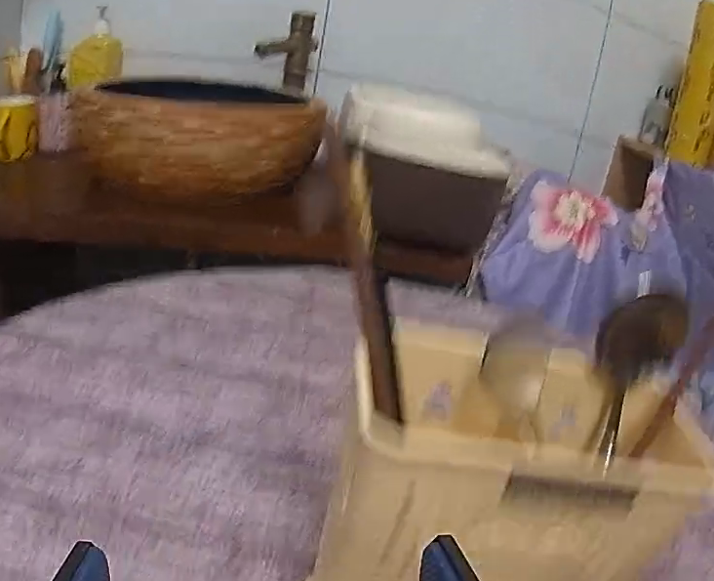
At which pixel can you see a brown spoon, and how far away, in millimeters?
(640, 335), 219 millimeters

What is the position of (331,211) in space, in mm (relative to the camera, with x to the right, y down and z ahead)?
(-36, -115, 868)

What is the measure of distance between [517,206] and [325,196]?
0.29m

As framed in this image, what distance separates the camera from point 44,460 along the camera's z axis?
1.049 ft

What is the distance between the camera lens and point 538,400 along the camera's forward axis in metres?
0.25

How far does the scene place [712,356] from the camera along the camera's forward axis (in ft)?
2.93

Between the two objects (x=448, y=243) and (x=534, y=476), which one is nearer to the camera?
(x=534, y=476)

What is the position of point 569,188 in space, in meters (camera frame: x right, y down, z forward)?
(0.319, -0.159, 0.856)

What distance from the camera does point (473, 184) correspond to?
75.2cm

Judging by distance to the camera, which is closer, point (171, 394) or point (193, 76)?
point (171, 394)

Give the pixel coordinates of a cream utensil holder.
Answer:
(498, 511)

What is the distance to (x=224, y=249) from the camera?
29.59 inches

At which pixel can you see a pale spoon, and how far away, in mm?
(513, 364), 220 mm

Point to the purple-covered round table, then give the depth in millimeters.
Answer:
(89,423), 361 millimeters

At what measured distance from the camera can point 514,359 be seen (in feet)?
0.72

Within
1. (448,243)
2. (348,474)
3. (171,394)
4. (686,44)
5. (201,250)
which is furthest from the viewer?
(686,44)

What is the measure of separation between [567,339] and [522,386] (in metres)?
0.44

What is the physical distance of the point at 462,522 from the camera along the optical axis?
0.18 metres

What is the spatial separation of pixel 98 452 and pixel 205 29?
944 mm

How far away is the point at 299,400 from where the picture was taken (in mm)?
434

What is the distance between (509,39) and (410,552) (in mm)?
1179
